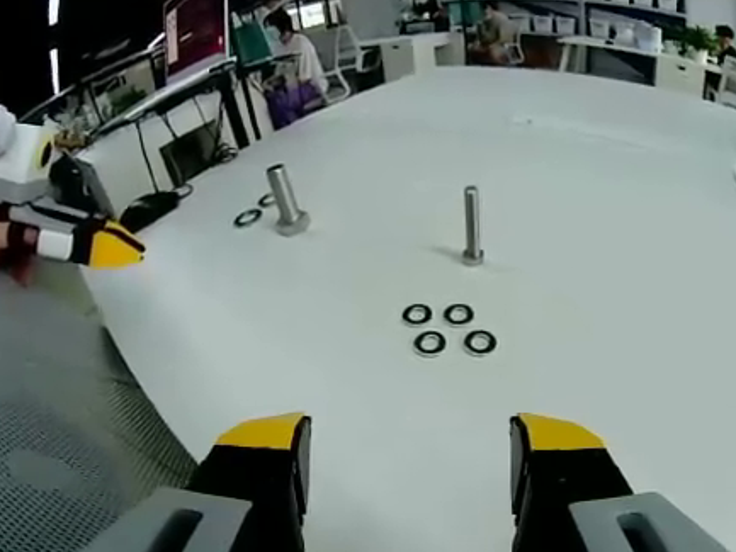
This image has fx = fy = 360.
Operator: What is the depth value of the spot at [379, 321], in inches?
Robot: 9.5 in
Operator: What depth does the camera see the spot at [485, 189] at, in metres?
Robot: 0.347 m
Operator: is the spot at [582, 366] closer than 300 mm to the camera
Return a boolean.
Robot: true
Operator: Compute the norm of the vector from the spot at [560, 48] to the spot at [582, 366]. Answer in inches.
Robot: 193.6 in
